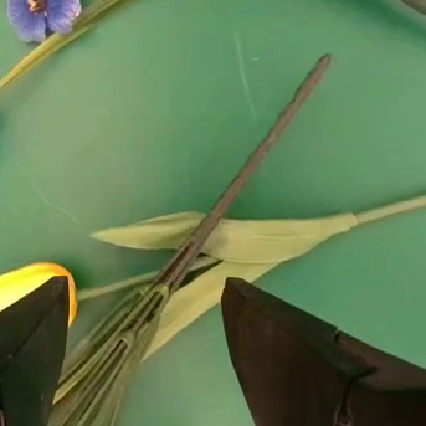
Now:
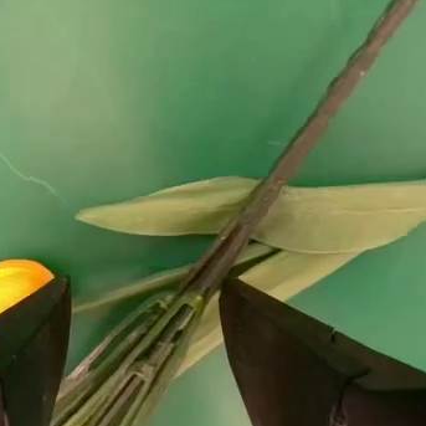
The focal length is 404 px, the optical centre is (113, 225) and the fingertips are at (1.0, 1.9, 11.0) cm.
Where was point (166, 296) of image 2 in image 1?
[145, 287]
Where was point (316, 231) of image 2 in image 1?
[242, 248]
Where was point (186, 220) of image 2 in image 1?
[160, 239]
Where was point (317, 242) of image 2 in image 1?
[244, 256]
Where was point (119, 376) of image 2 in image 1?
[110, 342]
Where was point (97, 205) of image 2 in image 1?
[103, 227]
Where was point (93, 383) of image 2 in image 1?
[91, 349]
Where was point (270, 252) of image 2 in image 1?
[216, 262]
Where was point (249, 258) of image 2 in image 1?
[202, 265]
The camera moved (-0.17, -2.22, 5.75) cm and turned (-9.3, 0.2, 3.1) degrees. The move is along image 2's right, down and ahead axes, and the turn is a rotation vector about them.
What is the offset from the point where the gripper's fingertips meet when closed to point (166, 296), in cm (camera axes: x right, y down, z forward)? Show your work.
In image 1: (145, 287)
Lens distortion: small
With the camera's turn undone = (145, 287) rotated by (9.3, -0.2, -3.1) degrees = (145, 219)
Parallax in y = 219 − 296 = -77 px
Pixels from centre = 219 − 225 = -6 px
Depth = (focal length × move down − pixels from centre × move ahead) ÷ parallax = (404 × (-2.22) − (-6) × 5.75) ÷ (-77) = (-896.88 − (-34.5)) ÷ (-77) = -862.38 ÷ (-77) = 11.2 cm
Right of the camera = (x − centre x) × depth ÷ focal length = (166 − 113) × 11.2 ÷ 404 = 1.5 cm
Down from the camera = (y − centre y) × depth ÷ focal length = (296 − 225) × 11.2 ÷ 404 = 2.0 cm
From the fingertips = (right, down, depth) − fingertips = (1.5, 2.0, 11.2) − (1.0, 1.9, 11.0) = (0.5, 0.1, 0.2) cm
Would the fingertips close on that exact spot? yes
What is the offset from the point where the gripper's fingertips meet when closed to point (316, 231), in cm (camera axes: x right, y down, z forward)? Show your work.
In image 1: (242, 248)
Lens distortion: small
With the camera's turn undone = (242, 248) rotated by (9.3, -0.2, -3.1) degrees = (240, 175)
Parallax in x = 240 − 316 = -76 px
Pixels from centre = 240 − 113 = 127 px
Depth = (focal length × move right − pixels from centre × move ahead) ÷ parallax = (404 × (-0.17) − 127 × 5.75) ÷ (-76) = (-68.68 − 730.25) ÷ (-76) = -798.93 ÷ (-76) = 10.5 cm
Right of the camera = (x − centre x) × depth ÷ focal length = (316 − 113) × 10.5 ÷ 404 = 5.3 cm
Down from the camera = (y − centre y) × depth ÷ focal length = (231 − 225) × 10.5 ÷ 404 = 0.2 cm
From the fingertips = (right, down, depth) − fingertips = (5.3, 0.2, 10.5) − (1.0, 1.9, 11.0) = (4.3, -1.7, -0.5) cm
Would the fingertips close on that exact spot? maybe
